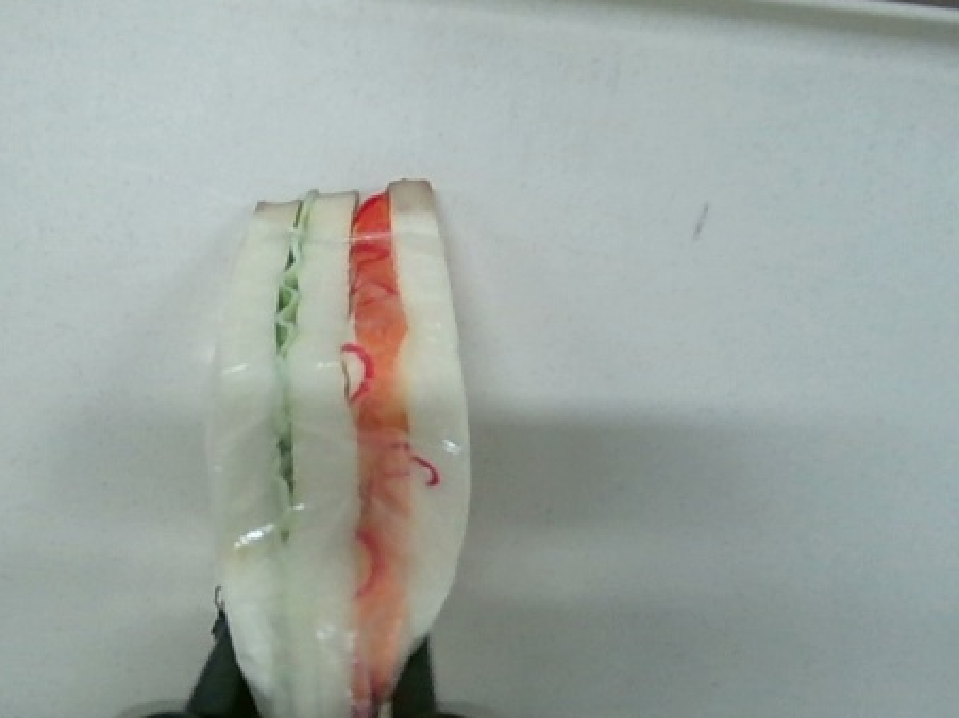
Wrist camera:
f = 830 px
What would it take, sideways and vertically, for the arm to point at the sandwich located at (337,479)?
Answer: Needs 3 millimeters right and 41 millimeters up to point at the sandwich located at (337,479).
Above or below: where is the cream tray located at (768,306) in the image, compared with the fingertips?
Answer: The cream tray located at (768,306) appears above the fingertips in the image.
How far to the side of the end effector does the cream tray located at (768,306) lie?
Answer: From here, 114 millimeters right.
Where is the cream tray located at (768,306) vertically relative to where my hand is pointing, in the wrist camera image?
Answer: Approximately 67 millimeters up.
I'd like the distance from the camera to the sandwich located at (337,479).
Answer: I'd estimate 145 millimeters.
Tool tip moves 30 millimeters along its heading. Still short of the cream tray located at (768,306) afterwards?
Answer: yes
